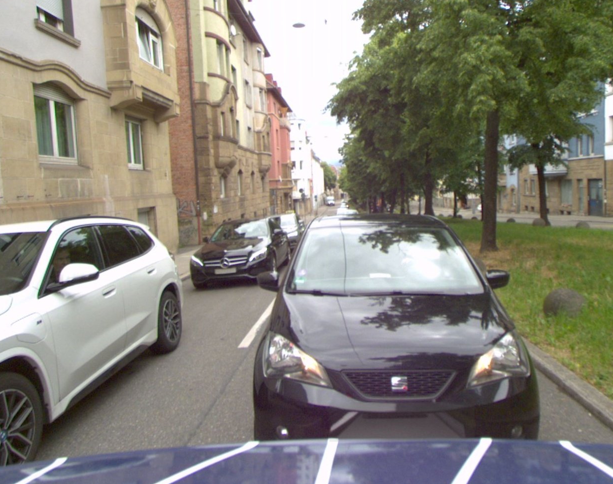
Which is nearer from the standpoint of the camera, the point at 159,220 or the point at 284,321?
the point at 284,321

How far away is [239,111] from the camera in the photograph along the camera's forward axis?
29037 millimetres

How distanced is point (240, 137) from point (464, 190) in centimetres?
1491

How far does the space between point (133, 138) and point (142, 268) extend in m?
11.9

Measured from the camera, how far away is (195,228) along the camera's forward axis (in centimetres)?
2298

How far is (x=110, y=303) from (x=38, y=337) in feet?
3.11

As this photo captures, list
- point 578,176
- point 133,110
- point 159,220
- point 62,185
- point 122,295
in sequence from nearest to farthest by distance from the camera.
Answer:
point 122,295 < point 62,185 < point 133,110 < point 159,220 < point 578,176

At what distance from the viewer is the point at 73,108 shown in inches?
467

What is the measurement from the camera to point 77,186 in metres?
11.5

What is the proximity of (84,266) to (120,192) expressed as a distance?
10387 millimetres

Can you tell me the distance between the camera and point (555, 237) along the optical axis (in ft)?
44.8

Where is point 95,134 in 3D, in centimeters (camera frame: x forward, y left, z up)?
(1246, 568, 293)

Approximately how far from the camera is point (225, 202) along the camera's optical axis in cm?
2484

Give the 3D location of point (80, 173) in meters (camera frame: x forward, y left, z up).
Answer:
(11.86, 5.75, 1.78)

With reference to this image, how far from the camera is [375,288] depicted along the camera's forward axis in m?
4.06

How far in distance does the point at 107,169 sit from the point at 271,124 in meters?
25.7

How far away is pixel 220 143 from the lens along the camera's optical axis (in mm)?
23103

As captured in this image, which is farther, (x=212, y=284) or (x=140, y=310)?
(x=212, y=284)

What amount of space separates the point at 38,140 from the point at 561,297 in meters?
11.5

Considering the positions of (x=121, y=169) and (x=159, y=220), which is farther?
(x=159, y=220)

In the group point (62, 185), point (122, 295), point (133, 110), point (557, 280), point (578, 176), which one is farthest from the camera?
point (578, 176)

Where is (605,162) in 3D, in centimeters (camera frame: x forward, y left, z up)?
(3018, -2096, 559)

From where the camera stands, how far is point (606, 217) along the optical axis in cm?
3029
